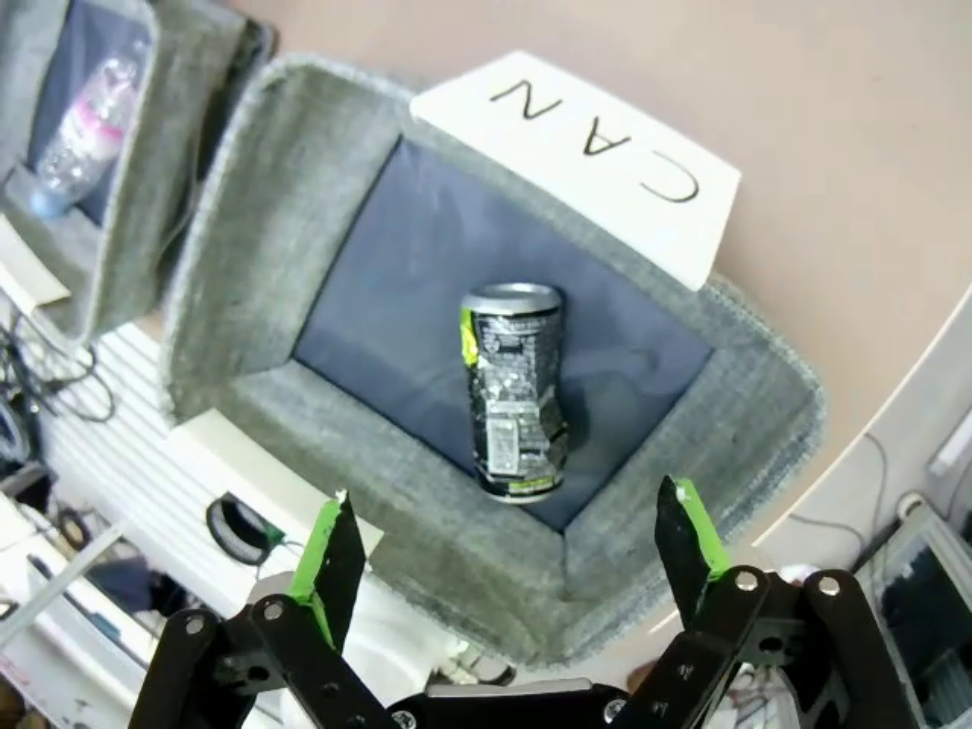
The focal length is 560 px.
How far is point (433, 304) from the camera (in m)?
0.319
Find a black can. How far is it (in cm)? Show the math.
Pixel: (511, 319)
Edge pixels: (470, 395), (556, 391)
Apparent span = √((556 − 470)² + (395 − 391)²) = 86 px
Physical span ≈ 4.6 cm
Distance from the camera = focal length × physical span / apparent span = 560 × 4.6 / 86 = 30.0 cm
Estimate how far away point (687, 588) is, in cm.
11.4
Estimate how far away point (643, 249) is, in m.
0.188
